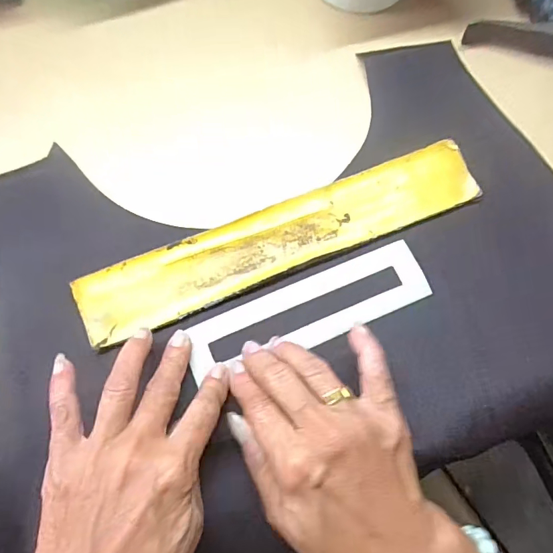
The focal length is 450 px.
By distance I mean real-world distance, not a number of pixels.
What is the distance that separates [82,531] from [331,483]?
0.106m

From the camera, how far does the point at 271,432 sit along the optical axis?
219 mm

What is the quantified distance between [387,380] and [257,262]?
10.9cm

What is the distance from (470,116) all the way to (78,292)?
298 millimetres

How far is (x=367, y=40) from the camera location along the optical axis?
1.120ft

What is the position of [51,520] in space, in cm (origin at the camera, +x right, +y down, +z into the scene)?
(-9.6, 10.4, 19.0)

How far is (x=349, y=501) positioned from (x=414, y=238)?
6.66 inches

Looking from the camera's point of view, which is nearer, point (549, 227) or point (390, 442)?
point (390, 442)

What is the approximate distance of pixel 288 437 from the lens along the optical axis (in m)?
0.214

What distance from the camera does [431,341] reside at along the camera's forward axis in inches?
11.04

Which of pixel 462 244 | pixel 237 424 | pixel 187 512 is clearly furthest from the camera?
pixel 462 244

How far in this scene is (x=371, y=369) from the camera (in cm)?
23.5

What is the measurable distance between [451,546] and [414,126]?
0.263 meters

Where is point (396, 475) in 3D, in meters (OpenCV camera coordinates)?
(0.058, 0.096, 0.215)

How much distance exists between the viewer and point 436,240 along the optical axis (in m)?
0.296

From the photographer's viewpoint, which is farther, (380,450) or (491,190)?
(491,190)

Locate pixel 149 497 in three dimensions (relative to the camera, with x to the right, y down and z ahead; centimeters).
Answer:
(-5.5, 9.5, 19.2)

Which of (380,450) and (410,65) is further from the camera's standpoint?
(410,65)

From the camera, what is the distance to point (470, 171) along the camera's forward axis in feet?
1.015

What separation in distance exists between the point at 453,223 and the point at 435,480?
309 mm

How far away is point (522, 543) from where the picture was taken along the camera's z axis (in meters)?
0.958

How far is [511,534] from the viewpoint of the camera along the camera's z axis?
971 millimetres

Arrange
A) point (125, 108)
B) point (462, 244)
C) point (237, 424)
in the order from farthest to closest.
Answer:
point (125, 108) > point (462, 244) > point (237, 424)
